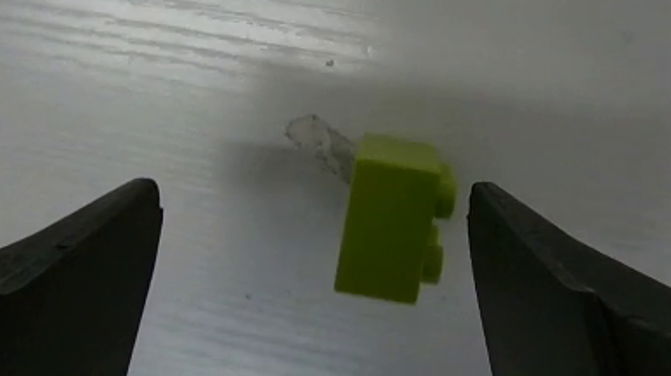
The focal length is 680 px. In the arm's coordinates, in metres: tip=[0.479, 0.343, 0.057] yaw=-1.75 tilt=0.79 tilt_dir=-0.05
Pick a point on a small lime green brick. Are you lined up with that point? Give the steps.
Small lime green brick: at (401, 188)
Where the gripper would land, going straight down: (332, 169)
Error right in the image: about 0.019 m
Error up in the image: about 0.002 m
Image right, in the arm's axes = (cos(yaw), sin(yaw)) = (cos(-1.75), sin(-1.75)) = (-0.178, -0.984)
Image up, in the arm's axes = (-sin(yaw), cos(yaw)) = (0.984, -0.178)
Move = error right * image right + error up * image up = 0.019 * (-0.178, -0.984) + 0.002 * (0.984, -0.178) = (-0.001, -0.019) m
New position = tip + move = (0.479, 0.343) + (-0.001, -0.019) = (0.478, 0.324) m
Distance to move = sqrt((-0.001)^2 + (-0.019)^2) = 0.019 m
Lined up (within 0.02 m)? 0.019 < 0.02, so yes
